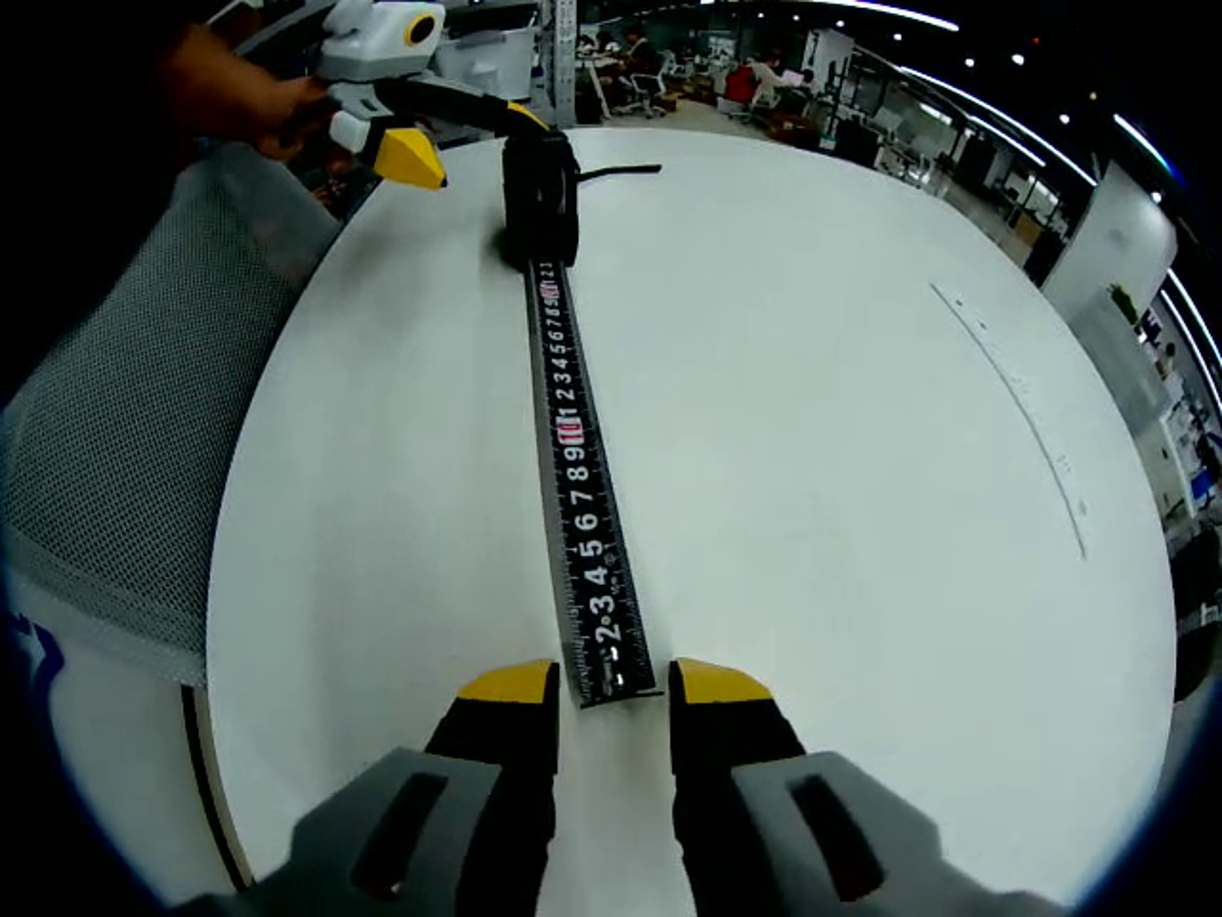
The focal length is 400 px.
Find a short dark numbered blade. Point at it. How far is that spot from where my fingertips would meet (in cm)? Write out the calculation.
Where the fingertips would meet: at (629, 657), depth: about 12.5 cm
Short dark numbered blade: at (592, 574), depth: about 13.1 cm
Ahead = object depth - fingertip depth = 13.1 - 12.5 = 0.6 cm
Right of the fingertips: about -1.2 cm
Down from the fingertips: about -2.8 cm
Distance = sqrt(ahead^2 + right^2 + down^2) = sqrt(0.6^2 + (-1.2)^2 + (-2.8)^2) = 3.1 cm
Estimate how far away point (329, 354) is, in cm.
19.6
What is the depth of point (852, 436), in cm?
17.9
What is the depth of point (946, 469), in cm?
17.3
